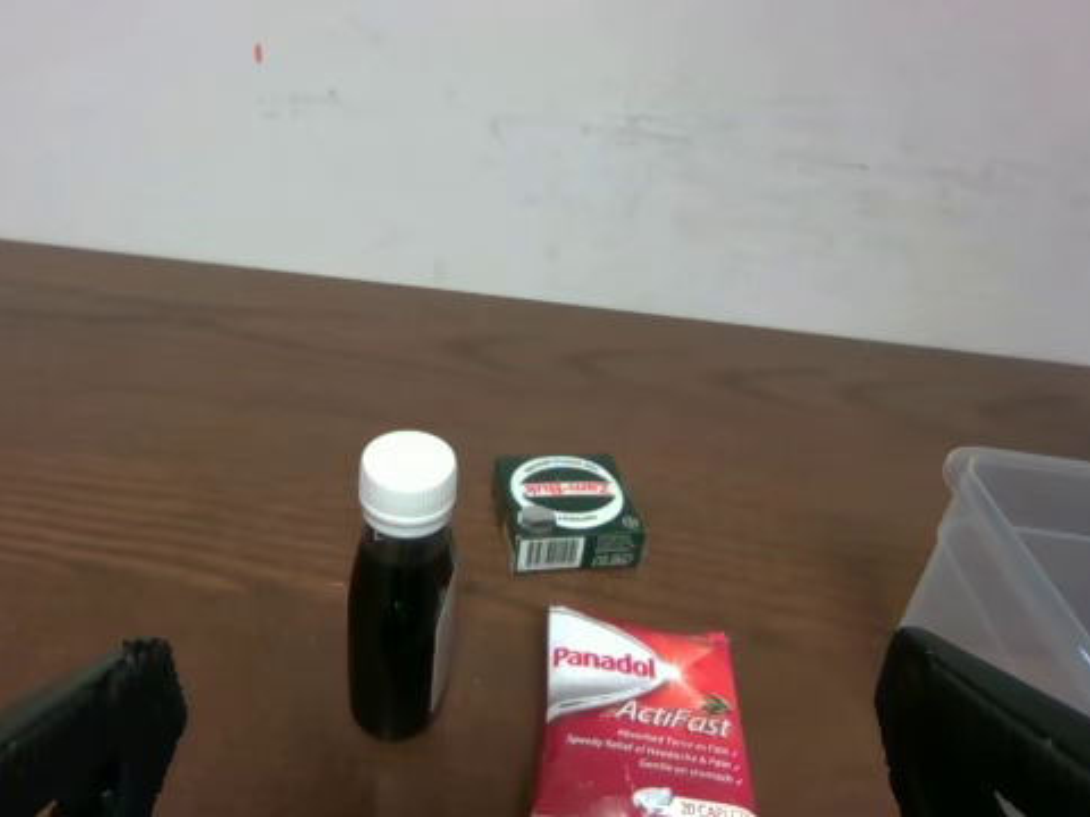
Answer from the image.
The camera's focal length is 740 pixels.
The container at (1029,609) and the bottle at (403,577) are 202 millimetres apart.
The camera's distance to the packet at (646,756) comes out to 234 millimetres.
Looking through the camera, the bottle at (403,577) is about 229 millimetres away.
